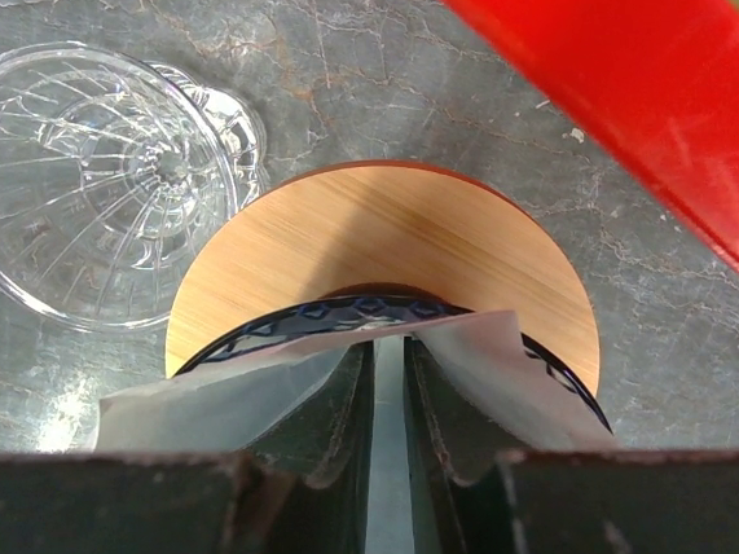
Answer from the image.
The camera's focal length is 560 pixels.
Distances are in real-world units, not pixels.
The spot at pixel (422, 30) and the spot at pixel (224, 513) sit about 10.2 inches from each other.
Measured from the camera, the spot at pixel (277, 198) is 5.5 inches away.
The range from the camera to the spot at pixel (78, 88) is 10.6 inches.
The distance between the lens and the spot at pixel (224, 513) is 1.3 inches.
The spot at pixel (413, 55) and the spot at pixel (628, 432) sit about 9.7 inches from each other.
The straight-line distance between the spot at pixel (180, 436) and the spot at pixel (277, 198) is 2.8 inches.
